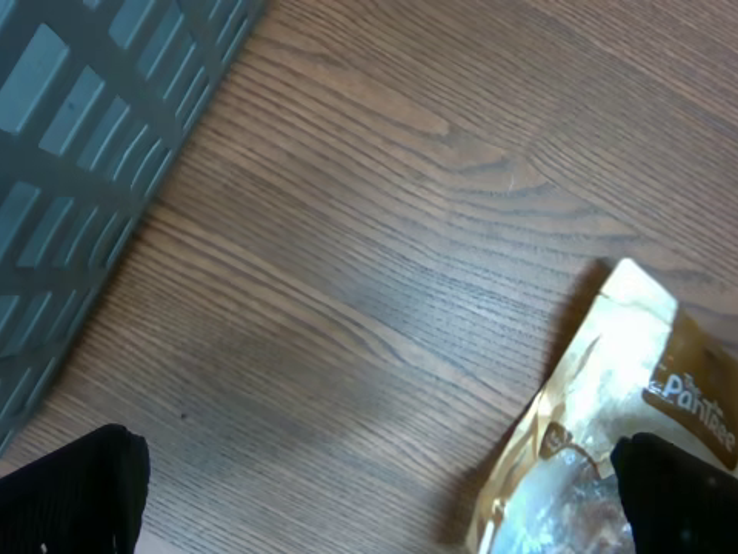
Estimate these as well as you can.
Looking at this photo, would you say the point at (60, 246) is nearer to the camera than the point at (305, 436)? Yes
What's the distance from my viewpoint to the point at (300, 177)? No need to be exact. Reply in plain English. The depth is 29 cm.
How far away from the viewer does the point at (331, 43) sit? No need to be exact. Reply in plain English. Maybe 29 cm.
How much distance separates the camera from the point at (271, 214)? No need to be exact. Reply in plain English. 29 cm.
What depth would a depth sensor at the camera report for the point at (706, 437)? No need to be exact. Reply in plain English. It's 25 cm away.
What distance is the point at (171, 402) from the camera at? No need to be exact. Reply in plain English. Approximately 28 cm.
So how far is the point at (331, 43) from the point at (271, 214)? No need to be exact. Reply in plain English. ~11 cm
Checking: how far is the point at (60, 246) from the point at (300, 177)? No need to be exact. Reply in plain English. About 13 cm, straight-line.
